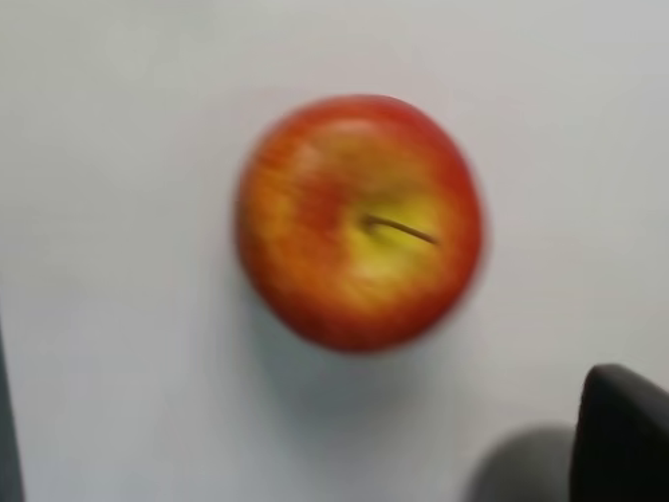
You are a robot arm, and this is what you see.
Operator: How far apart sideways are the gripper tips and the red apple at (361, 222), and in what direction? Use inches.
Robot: Estimate: 1.3 inches right.
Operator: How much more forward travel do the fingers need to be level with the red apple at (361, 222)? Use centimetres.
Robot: Around 10.8 centimetres forward.
